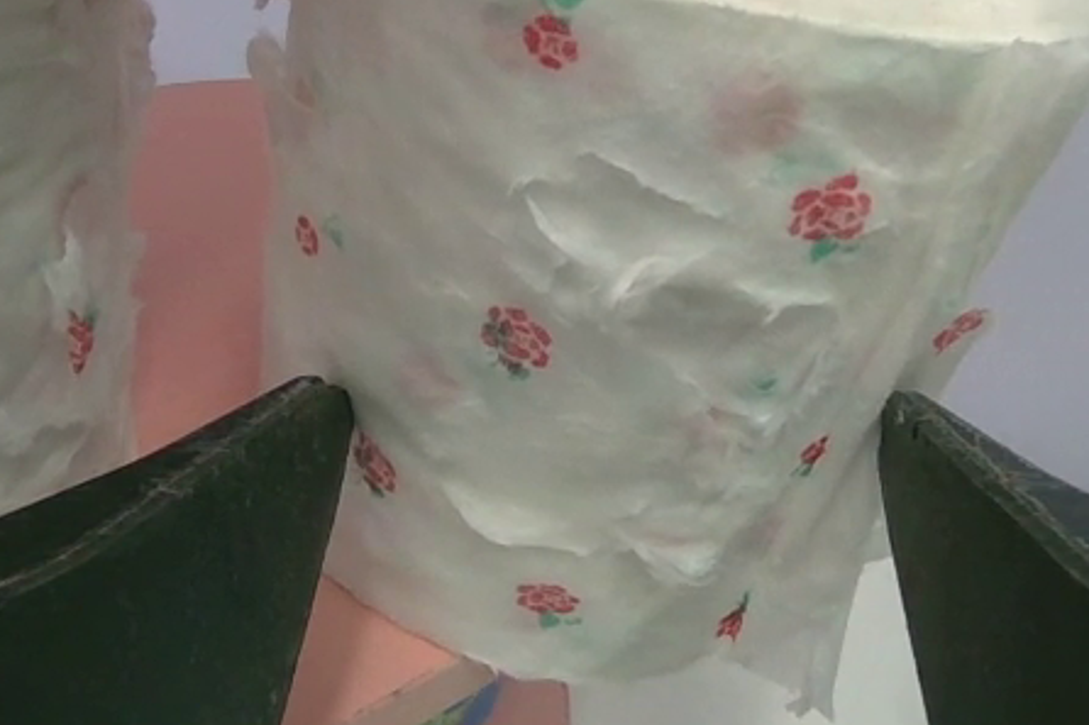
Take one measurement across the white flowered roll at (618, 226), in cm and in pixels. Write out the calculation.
Physical size: about 9.8 cm
Endpoints: (264, 85), (956, 362)
Apparent size = sqrt((956 - 264)^2 + (362 - 85)^2) = 745 px
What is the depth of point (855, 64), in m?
0.102
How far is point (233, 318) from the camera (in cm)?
21.0
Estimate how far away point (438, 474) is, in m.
0.143
